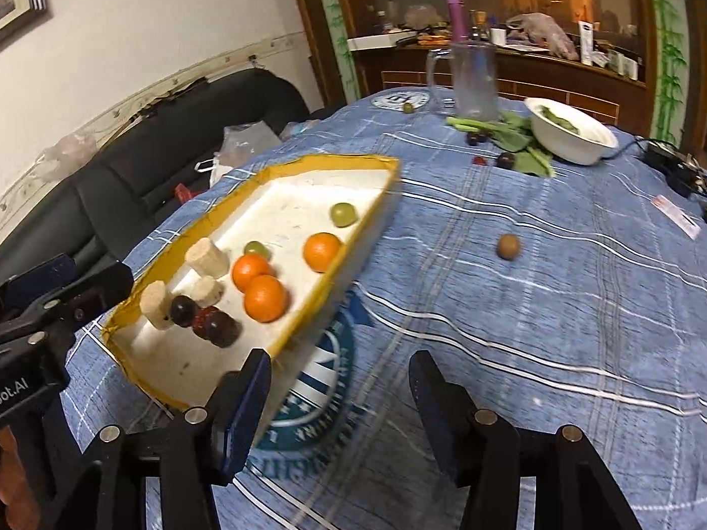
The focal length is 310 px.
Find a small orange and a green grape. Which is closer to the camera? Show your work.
Small orange: pixel (322, 247), depth ≈ 25.0 cm
Green grape: pixel (344, 215), depth ≈ 29.6 cm
Comparison: 25.0 < 29.6
Closer: small orange
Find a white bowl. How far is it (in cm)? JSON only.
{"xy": [584, 145], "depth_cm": 27.2}
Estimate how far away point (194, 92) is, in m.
0.999
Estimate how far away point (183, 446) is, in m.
0.060
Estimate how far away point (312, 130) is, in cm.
53.1
